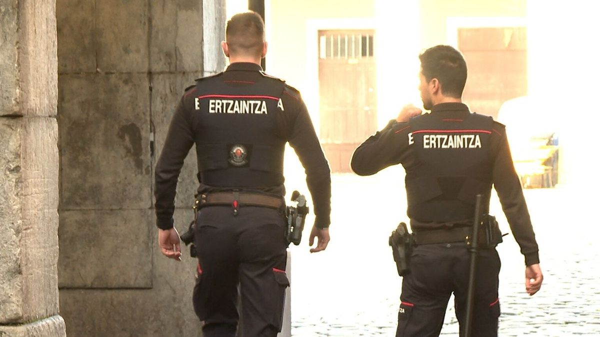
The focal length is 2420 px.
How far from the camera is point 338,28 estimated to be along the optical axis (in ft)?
177

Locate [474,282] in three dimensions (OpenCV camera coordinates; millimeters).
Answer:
(669, 438, 9250)

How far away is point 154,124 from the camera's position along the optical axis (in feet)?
45.4

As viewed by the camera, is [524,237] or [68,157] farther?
[68,157]

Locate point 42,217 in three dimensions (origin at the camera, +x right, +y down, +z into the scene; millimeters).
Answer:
(-1029, 196, 9648)

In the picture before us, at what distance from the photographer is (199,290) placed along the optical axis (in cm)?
1034

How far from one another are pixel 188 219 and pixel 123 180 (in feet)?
1.86

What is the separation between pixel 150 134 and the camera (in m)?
13.9

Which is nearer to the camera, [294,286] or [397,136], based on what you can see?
[397,136]

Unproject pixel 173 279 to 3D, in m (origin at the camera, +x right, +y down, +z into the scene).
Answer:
(-0.73, 0.64, 13.85)

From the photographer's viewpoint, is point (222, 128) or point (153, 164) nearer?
point (222, 128)

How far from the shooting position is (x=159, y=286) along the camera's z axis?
13.9m

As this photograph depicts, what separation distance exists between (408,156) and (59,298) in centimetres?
516

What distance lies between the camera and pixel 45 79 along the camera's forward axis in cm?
970

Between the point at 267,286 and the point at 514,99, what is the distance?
41039 millimetres

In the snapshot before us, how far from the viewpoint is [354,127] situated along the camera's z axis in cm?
5428

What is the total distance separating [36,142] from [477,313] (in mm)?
1865

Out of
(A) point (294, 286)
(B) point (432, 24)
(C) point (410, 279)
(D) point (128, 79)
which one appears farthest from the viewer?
(B) point (432, 24)

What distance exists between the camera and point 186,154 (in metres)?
10.5

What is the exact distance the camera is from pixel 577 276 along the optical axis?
21734 mm

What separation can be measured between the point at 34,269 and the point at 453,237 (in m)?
1.66

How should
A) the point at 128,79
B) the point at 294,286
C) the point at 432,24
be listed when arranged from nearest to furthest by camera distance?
1. the point at 128,79
2. the point at 294,286
3. the point at 432,24

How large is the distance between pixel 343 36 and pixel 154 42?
40681 mm
